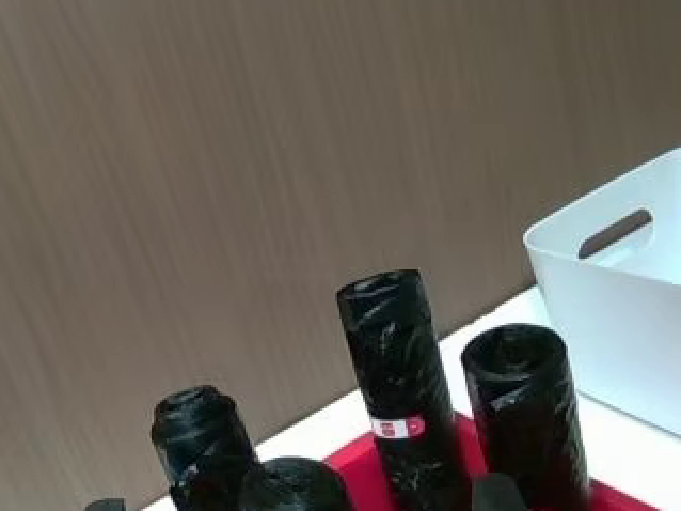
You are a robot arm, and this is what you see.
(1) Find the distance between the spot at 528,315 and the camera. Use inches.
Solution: Roughly 28.5 in from the viewpoint.
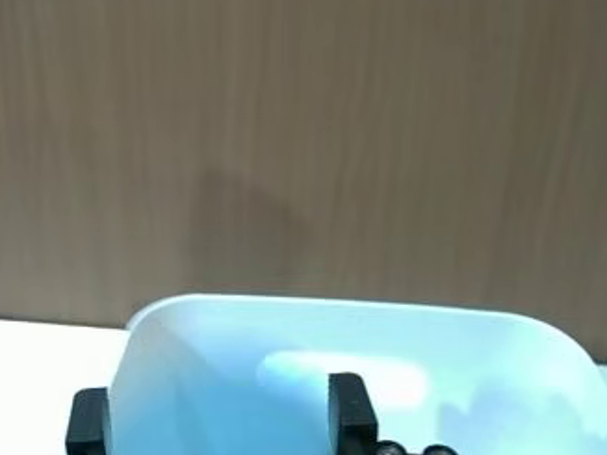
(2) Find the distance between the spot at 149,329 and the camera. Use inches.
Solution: Roughly 12.5 in from the viewpoint.
